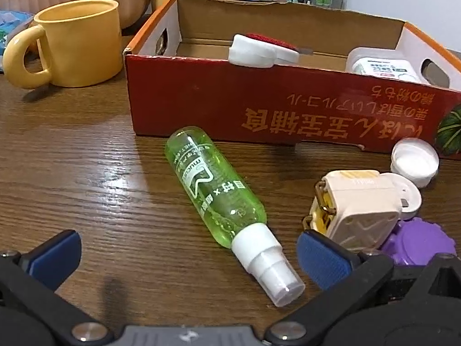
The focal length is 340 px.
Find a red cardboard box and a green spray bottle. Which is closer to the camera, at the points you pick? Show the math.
Red cardboard box: pixel (182, 80), depth ≈ 23.5 cm
Green spray bottle: pixel (233, 214), depth ≈ 17.2 cm
Comparison: 17.2 < 23.5
Closer to the camera: green spray bottle
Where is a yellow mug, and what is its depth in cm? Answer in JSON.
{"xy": [76, 35], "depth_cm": 31.0}
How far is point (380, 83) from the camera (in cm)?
21.4
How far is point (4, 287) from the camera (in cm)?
7.1
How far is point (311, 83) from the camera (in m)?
0.222
